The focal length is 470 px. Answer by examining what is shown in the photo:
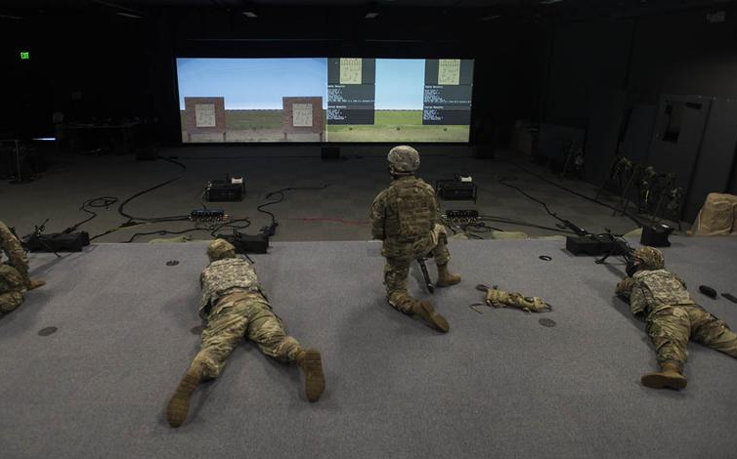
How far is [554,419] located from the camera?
251 cm

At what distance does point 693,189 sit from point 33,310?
753cm

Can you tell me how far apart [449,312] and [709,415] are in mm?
1627

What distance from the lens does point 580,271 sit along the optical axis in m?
4.32

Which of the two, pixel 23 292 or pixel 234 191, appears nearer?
pixel 23 292

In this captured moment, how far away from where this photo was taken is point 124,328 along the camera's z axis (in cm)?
330

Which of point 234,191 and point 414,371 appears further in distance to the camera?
point 234,191

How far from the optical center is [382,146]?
1176 centimetres

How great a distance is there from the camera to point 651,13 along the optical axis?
23.5 feet

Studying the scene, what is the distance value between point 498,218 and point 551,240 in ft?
5.56

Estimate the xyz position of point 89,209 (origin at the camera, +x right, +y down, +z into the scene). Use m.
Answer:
(-4.11, -0.30, 6.91)

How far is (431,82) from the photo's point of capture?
38.6 feet

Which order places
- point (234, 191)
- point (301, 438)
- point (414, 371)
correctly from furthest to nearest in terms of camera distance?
point (234, 191)
point (414, 371)
point (301, 438)

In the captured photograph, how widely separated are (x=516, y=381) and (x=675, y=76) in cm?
629

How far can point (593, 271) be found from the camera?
4.31 m

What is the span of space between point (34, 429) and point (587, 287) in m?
3.92

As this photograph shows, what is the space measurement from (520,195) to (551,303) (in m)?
4.48

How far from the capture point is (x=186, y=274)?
4.16 metres

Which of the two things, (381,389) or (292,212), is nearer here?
(381,389)

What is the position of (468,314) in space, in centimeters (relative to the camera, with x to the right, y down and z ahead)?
(75, 64, 356)

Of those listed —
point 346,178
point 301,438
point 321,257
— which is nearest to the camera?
point 301,438

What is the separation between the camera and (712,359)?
3034 millimetres

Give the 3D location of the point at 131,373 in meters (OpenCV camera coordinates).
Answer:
(-1.41, 0.86, 2.82)
